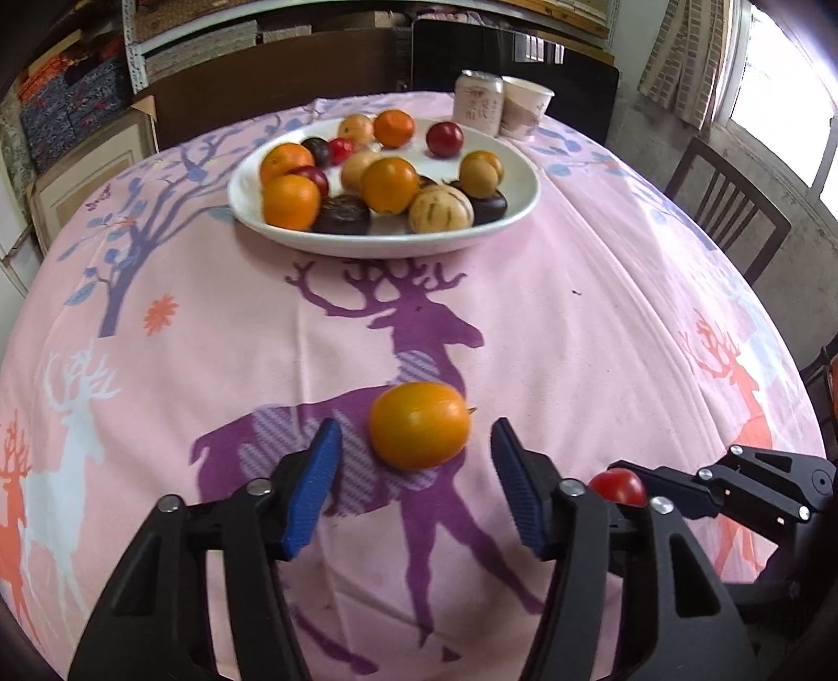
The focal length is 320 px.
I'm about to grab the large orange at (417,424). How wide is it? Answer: 4 centimeters
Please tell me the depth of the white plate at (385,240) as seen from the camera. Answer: 16 centimeters
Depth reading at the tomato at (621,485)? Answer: 10 centimeters
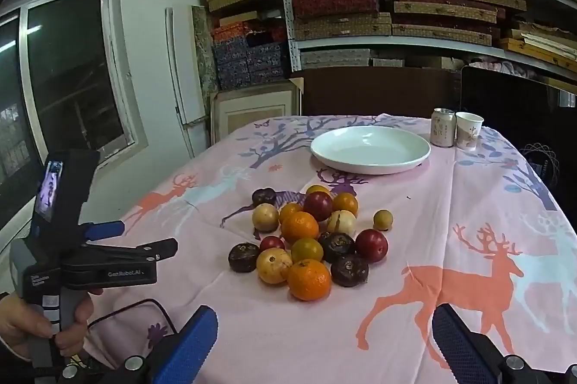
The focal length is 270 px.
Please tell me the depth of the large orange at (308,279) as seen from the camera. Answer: 26 centimeters
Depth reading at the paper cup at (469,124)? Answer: 52 centimeters
